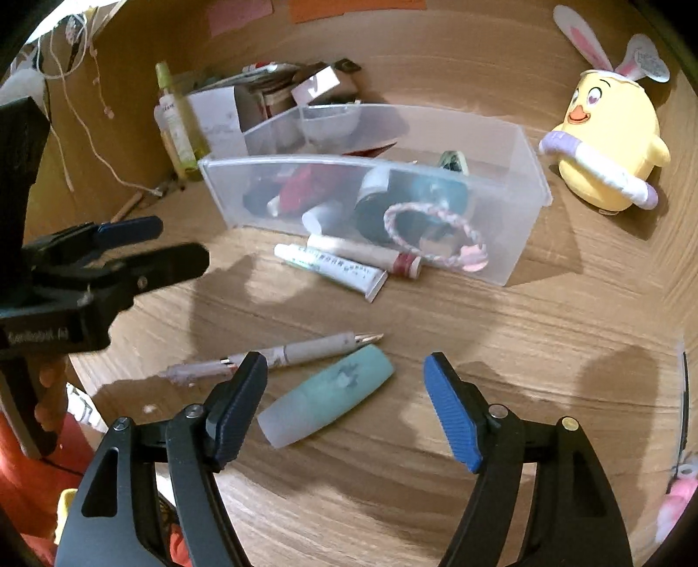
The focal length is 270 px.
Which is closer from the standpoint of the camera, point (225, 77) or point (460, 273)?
point (460, 273)

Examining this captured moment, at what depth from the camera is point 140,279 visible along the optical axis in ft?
0.290

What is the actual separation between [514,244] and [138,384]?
0.267 m

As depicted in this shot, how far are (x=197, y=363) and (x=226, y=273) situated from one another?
0.284 ft

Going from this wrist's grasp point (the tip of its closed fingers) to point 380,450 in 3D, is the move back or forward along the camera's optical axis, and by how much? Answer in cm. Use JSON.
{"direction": "back", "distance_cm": 1.9}

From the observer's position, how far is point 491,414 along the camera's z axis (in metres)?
0.069

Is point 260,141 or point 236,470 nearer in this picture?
point 236,470

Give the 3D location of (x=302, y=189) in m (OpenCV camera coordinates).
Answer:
(-0.029, -0.069, 0.174)

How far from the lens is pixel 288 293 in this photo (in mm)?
182

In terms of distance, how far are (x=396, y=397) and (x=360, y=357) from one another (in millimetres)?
28

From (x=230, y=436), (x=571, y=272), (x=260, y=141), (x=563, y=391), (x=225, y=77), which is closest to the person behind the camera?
(x=230, y=436)

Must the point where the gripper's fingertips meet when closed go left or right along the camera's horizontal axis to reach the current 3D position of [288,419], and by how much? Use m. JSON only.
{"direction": "left", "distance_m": 0.027}

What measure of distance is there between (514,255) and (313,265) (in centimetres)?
13.1

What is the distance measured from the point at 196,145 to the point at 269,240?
0.261 m

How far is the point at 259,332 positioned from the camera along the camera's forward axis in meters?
0.164

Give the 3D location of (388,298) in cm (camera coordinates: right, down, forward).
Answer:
(2.8, 0.6, 16.8)

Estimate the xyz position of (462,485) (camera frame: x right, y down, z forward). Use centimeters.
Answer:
(5.5, 9.0, 9.1)

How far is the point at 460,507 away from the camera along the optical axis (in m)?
0.084

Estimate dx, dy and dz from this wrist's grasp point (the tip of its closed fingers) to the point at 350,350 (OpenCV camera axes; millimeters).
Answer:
(2, -4, 14)

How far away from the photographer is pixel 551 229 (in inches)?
7.46

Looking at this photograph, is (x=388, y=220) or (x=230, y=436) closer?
(x=230, y=436)

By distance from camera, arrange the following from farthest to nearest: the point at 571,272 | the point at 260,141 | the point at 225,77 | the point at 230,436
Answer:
the point at 225,77 → the point at 260,141 → the point at 571,272 → the point at 230,436

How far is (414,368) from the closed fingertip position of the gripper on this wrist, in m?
0.037

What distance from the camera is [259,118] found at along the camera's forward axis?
1.035 feet

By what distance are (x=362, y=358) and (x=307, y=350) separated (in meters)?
0.031

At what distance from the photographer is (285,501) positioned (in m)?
0.097

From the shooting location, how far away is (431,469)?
0.326 ft
